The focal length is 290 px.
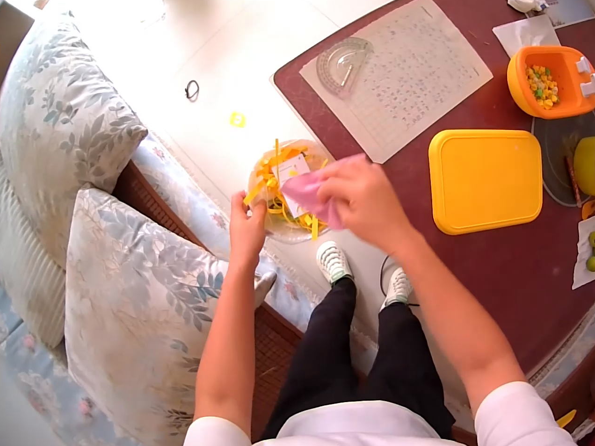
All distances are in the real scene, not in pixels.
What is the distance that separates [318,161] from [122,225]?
0.44 meters

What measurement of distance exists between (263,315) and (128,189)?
19.68 inches

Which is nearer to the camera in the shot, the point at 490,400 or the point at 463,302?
the point at 490,400

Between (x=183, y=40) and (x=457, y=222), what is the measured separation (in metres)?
1.21

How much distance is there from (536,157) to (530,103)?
0.11 metres

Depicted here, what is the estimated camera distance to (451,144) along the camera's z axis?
352 mm

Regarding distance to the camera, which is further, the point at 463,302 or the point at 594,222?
the point at 594,222

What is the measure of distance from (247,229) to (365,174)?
7.59 inches

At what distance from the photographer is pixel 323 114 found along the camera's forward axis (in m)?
0.39

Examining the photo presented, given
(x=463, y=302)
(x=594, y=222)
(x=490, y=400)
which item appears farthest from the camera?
(x=594, y=222)

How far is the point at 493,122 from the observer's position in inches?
14.04

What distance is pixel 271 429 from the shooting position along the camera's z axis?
0.41 metres

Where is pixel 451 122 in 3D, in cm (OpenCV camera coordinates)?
(22.4, -15.2, 36.5)

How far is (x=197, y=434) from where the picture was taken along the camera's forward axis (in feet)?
0.79

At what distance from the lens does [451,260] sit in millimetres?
997

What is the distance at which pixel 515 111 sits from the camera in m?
0.35

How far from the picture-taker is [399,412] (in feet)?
1.22

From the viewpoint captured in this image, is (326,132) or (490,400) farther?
(326,132)

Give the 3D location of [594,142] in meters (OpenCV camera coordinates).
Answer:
(0.520, -0.147, 0.290)

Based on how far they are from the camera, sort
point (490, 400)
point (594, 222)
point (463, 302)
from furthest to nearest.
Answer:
point (594, 222) → point (463, 302) → point (490, 400)

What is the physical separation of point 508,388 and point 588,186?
0.43 meters

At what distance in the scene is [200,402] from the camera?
0.998ft

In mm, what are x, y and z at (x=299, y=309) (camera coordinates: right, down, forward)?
(-1, 255, 830)
